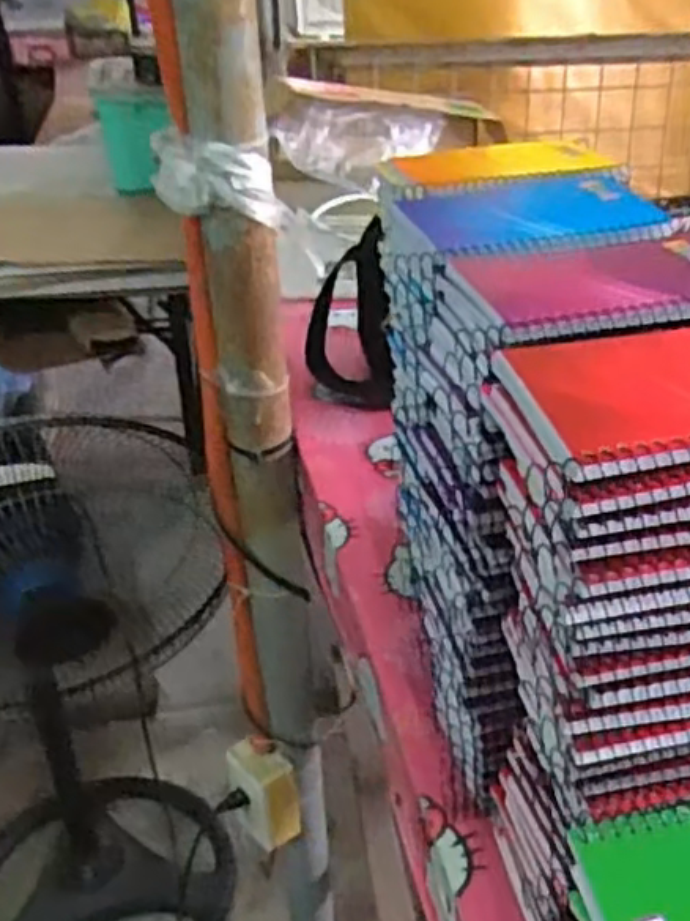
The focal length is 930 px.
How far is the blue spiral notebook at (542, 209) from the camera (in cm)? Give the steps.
Edges: (385, 229), (656, 204)
Real size ≈ 14.8 cm
Apparent size = √((656 - 385)² + (229 - 204)²) = 272 px
Depth = focal length × real size / apparent size = 930 × 14.8 / 272 = 50.6 cm
